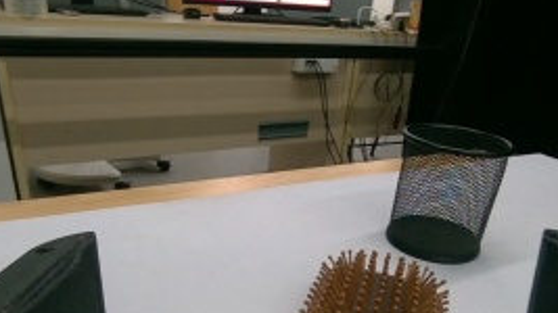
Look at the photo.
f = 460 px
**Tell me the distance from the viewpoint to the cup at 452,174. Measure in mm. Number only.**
348

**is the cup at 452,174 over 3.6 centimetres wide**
Yep

